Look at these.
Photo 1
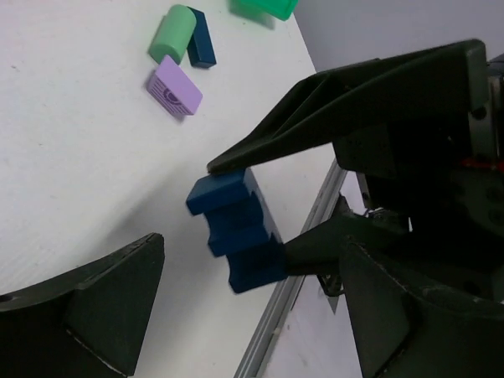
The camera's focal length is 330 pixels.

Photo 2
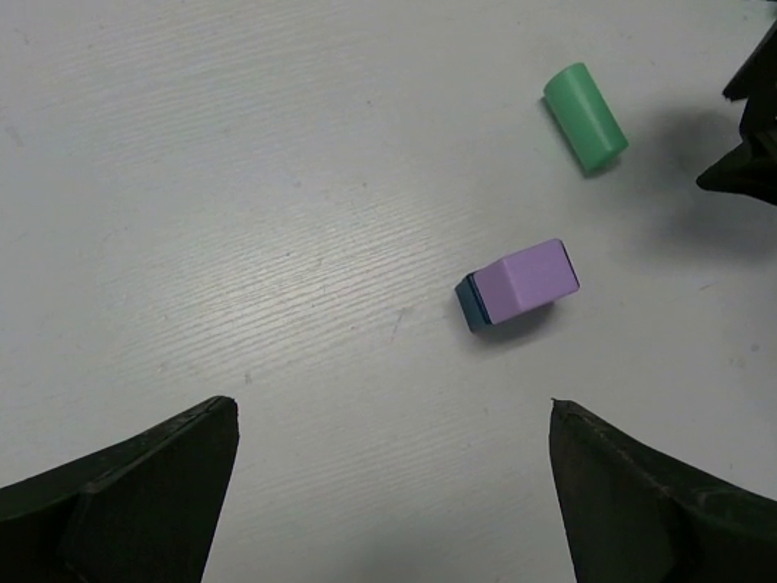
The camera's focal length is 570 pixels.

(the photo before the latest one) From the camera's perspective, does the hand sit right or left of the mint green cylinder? Right.
